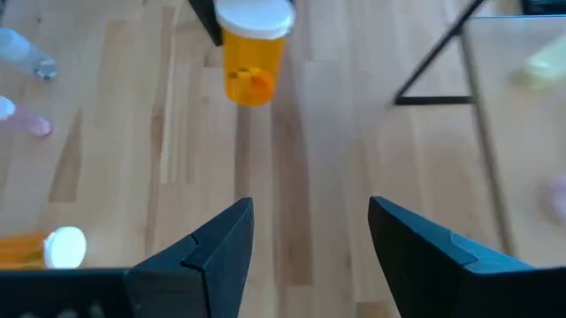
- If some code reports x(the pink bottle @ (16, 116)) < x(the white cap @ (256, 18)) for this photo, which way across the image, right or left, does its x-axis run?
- right
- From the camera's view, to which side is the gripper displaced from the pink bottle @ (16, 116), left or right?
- right
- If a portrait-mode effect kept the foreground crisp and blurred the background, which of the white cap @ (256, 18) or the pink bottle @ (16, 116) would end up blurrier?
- the pink bottle
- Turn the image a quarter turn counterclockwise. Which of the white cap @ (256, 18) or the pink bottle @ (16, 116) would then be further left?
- the white cap
